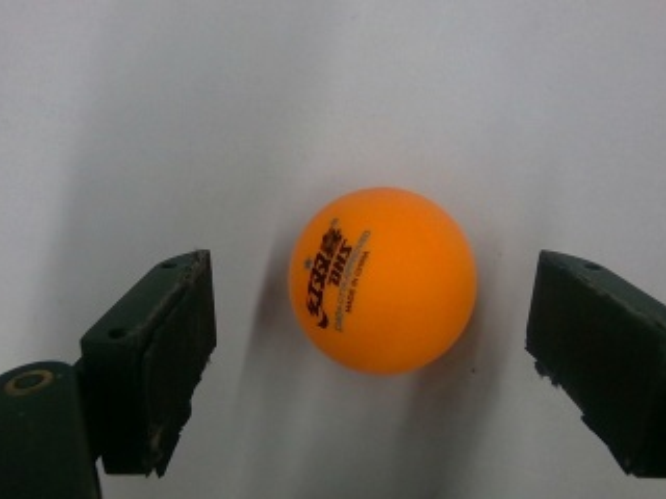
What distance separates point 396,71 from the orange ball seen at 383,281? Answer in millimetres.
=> About 76 millimetres.
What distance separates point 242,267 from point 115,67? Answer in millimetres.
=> About 78 millimetres.
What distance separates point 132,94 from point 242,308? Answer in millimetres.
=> About 77 millimetres.
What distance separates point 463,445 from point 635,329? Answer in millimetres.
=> About 70 millimetres.
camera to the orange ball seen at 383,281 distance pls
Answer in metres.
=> I'd estimate 0.085 metres.
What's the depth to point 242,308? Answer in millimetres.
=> I'd estimate 133 millimetres.
